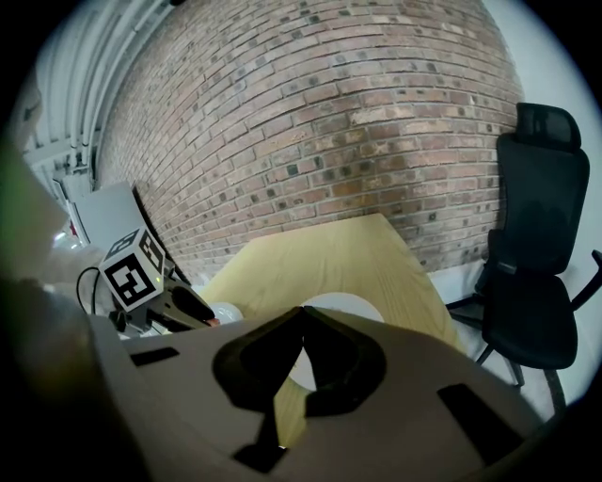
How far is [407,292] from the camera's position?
0.646ft

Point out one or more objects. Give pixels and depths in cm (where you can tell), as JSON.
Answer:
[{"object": "plate", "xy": [345, 303], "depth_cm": 21.8}, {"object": "black office chair", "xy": [532, 244]}]

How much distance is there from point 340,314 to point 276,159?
564 mm

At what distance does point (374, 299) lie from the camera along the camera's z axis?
212 mm

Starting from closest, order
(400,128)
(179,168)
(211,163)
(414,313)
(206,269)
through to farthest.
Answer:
(414,313)
(400,128)
(211,163)
(179,168)
(206,269)

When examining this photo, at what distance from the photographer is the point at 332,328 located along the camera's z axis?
0.072 meters

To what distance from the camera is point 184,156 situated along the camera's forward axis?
56.7 centimetres

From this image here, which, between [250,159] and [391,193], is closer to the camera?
[391,193]

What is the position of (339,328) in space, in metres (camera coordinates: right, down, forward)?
(0.021, 0.052, 0.071)

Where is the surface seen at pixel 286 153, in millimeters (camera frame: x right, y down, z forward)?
(-60, -312, 493)

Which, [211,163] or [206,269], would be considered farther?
[206,269]

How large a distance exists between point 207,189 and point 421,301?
2.928ft

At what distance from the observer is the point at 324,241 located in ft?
1.477

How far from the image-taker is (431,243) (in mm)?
525

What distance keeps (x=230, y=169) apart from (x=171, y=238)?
0.888 m

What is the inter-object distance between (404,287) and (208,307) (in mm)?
363

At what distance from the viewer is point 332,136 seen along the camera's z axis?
1.422ft

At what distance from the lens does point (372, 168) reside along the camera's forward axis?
0.455 metres
